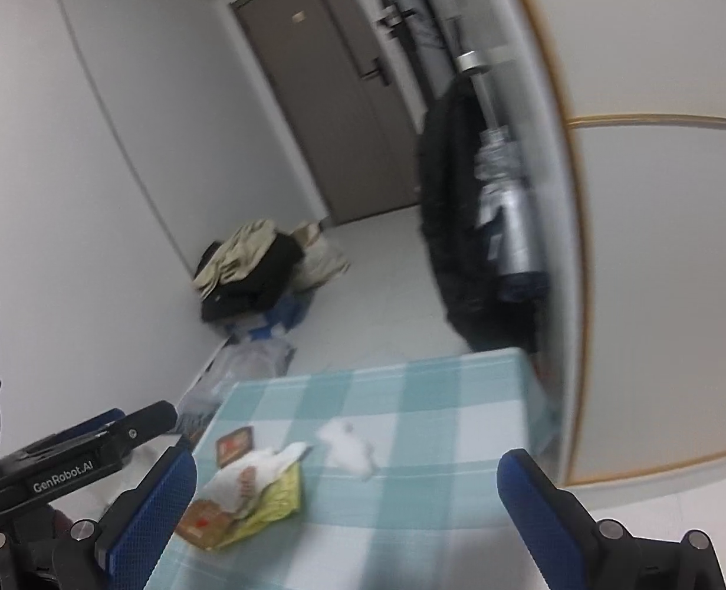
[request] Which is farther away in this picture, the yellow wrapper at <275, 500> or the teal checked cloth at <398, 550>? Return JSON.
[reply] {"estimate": "yellow wrapper"}
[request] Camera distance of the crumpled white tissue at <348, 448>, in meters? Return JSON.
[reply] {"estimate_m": 0.350}
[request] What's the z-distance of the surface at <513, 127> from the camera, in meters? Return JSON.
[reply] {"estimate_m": 0.396}
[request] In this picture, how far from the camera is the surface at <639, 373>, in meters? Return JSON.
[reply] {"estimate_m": 0.345}
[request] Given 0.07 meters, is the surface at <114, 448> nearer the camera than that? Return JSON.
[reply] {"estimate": false}
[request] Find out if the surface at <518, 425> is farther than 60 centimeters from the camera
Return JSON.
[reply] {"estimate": false}
